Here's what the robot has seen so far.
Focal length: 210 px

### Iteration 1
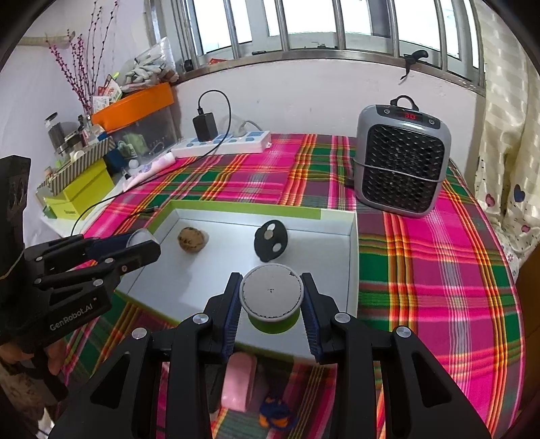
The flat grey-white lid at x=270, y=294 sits 102 millimetres from the camera.
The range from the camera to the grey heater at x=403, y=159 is 185 millimetres.
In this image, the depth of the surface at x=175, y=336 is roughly 65 millimetres.
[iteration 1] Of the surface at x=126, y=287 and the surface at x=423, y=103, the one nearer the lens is the surface at x=126, y=287.
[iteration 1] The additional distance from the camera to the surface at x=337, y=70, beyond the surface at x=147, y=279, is 162 millimetres.

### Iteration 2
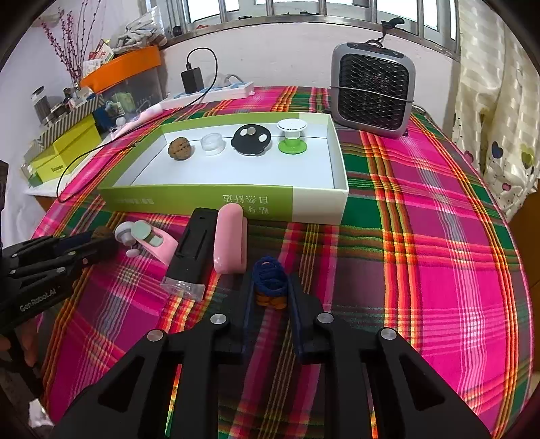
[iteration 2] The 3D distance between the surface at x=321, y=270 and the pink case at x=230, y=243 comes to 62 millimetres.

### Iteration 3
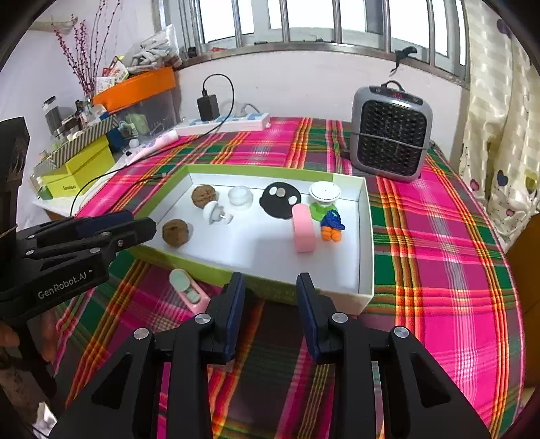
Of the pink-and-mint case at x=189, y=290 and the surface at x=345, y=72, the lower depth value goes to the pink-and-mint case at x=189, y=290.
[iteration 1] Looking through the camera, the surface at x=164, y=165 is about 432 millimetres away.
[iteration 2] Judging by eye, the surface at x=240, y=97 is 396 millimetres from the camera.
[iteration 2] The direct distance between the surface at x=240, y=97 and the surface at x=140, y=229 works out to 387 millimetres.
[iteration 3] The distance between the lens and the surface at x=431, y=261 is 166 millimetres.
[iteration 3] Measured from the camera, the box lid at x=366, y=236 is 169 millimetres away.
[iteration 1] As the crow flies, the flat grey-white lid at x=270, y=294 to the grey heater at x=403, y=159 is 200 millimetres.
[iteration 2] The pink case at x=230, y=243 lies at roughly 125 millimetres from the camera.
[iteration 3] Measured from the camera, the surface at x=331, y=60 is 397 millimetres away.
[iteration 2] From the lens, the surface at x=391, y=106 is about 202 millimetres away.
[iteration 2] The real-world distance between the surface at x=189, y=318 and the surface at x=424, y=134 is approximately 428 millimetres.
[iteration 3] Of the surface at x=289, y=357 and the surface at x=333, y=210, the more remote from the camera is the surface at x=333, y=210.
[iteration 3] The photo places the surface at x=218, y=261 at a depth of 194 millimetres.
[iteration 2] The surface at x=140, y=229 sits 140 millimetres from the camera.
